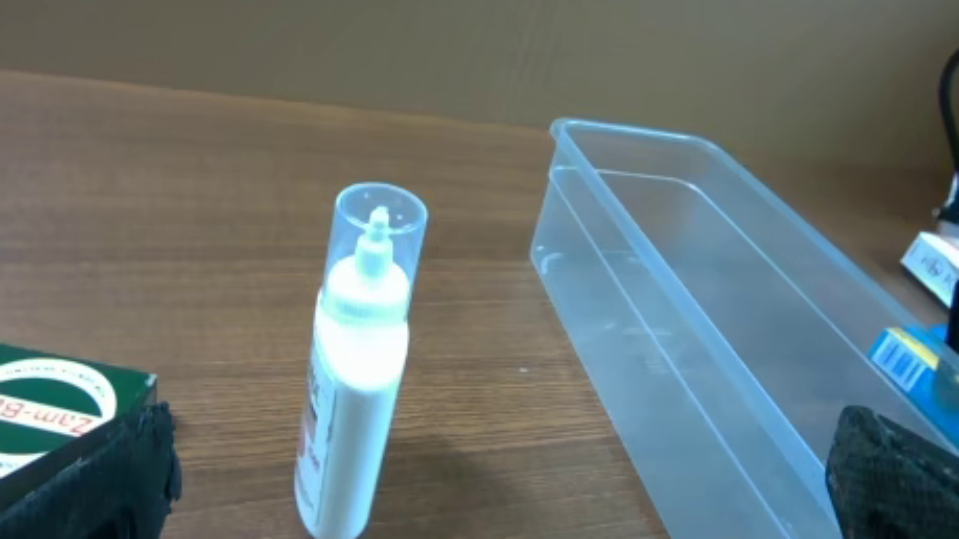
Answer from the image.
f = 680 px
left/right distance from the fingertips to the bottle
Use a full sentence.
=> The left/right gap between the gripper fingers and the bottle measures 0.046 metres to the left.
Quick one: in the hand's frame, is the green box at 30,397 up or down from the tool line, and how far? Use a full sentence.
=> The gripper's vertical error to the green box at 30,397, expressed in its own frame, is 0.106 metres down.
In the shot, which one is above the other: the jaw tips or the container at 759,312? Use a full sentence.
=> In the shot, the container at 759,312 is above the jaw tips.
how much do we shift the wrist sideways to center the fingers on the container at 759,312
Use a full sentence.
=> The TCP must translate sideways to align with the container at 759,312, by 0.160 metres to the right.
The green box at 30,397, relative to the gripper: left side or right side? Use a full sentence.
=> With respect to the fingers, the green box is located on the left.
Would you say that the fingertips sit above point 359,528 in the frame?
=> Yes.
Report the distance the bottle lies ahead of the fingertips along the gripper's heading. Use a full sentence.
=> Along where the gripper points, the separation between its tips and the bottle is 0.102 metres.
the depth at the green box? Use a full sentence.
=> The green box is at a depth of 0.253 metres.
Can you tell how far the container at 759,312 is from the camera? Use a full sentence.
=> By my estimate, the container at 759,312 is 0.429 metres from the camera.
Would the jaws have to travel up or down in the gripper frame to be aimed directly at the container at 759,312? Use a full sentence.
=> In the end effector's frame, pointing straight at the container at 759,312 requires the gripper to move down.
